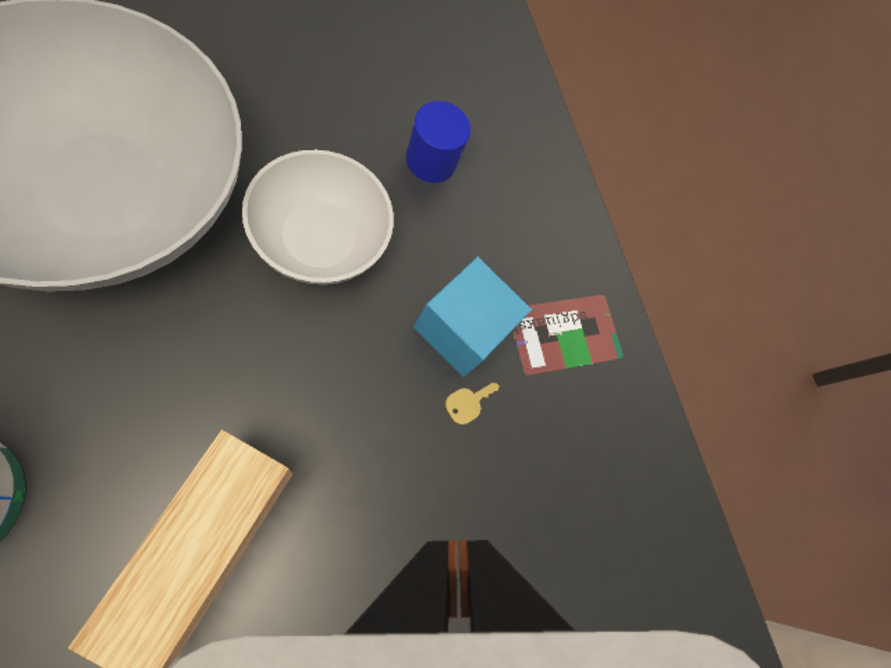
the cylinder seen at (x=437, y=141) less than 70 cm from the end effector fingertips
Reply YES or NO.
YES
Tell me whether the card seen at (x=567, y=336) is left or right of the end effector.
Looks like right.
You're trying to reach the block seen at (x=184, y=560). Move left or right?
Left for the block seen at (x=184, y=560).
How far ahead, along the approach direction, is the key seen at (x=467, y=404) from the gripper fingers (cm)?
The key seen at (x=467, y=404): 24.8 cm.
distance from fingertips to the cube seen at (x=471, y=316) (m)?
0.228 m from the fingertips.
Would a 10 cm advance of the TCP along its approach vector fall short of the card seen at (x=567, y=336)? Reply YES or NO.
YES
